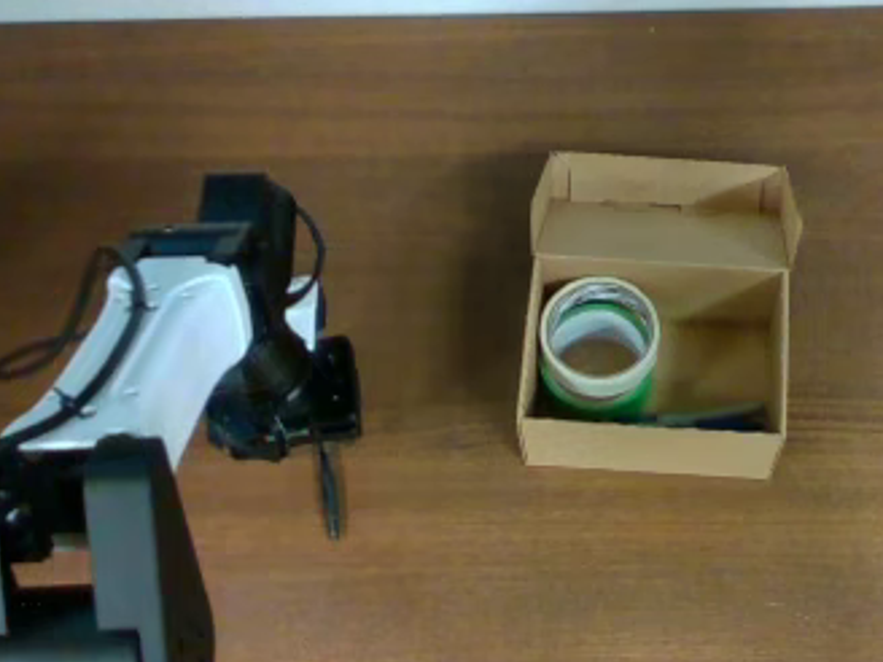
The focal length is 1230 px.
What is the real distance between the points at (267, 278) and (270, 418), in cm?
15.1
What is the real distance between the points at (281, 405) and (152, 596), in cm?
32.2
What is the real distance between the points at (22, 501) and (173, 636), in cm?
8.8
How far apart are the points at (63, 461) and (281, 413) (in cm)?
30.4
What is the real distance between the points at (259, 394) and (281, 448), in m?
0.066
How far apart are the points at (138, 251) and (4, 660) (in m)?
0.246
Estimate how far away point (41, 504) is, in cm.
51.4
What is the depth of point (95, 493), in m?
0.481
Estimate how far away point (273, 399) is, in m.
0.787
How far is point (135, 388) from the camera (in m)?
0.541
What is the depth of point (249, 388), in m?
0.766
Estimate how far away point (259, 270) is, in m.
0.679
